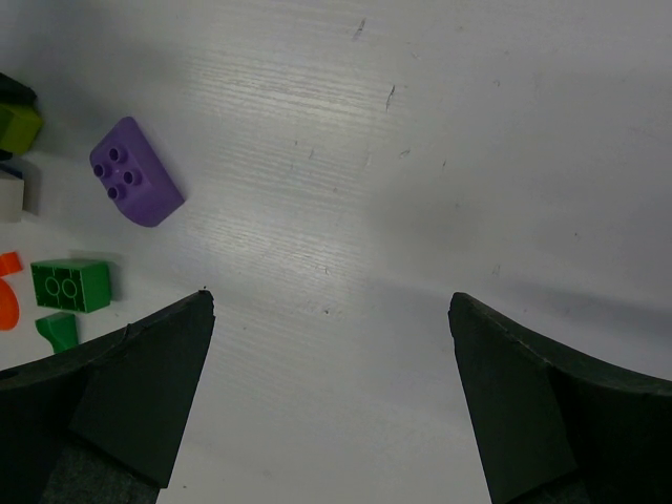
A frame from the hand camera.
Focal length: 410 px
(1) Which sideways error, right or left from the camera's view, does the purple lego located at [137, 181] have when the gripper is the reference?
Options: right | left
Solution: left
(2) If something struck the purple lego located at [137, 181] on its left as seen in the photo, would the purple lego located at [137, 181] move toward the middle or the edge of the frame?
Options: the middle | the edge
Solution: the middle
